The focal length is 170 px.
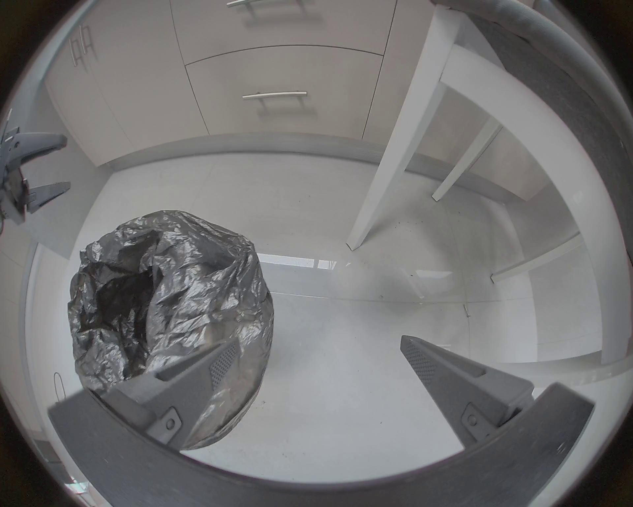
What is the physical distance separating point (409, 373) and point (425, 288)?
20.3 centimetres

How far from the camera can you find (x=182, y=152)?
50.8cm

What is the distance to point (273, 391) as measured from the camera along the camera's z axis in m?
0.276

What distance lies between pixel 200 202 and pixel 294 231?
0.308 m

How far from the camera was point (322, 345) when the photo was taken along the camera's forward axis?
1.044ft

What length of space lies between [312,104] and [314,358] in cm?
57.0

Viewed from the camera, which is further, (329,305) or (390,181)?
(329,305)

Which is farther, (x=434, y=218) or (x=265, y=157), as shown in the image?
(x=265, y=157)

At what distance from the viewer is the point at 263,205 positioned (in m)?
0.440

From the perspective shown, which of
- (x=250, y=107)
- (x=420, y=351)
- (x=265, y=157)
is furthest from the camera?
(x=265, y=157)

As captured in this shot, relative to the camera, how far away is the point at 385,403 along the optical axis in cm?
27.2

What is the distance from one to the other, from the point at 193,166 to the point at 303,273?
1.884 ft

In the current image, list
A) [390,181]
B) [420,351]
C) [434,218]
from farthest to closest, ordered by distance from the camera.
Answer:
1. [434,218]
2. [390,181]
3. [420,351]

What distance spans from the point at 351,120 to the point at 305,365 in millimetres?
573

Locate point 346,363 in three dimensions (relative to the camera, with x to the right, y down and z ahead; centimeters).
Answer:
(6.0, 22.0, 30.6)

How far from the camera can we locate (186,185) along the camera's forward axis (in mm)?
463

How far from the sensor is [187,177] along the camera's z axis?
479 millimetres

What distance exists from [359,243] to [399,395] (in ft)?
1.156

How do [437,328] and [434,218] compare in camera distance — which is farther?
[434,218]

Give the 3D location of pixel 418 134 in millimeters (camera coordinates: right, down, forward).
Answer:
(108, -127, 141)

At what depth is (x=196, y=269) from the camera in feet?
0.329

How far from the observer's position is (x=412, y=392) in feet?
0.918

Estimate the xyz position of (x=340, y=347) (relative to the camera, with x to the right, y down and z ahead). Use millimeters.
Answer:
(47, 189, 318)
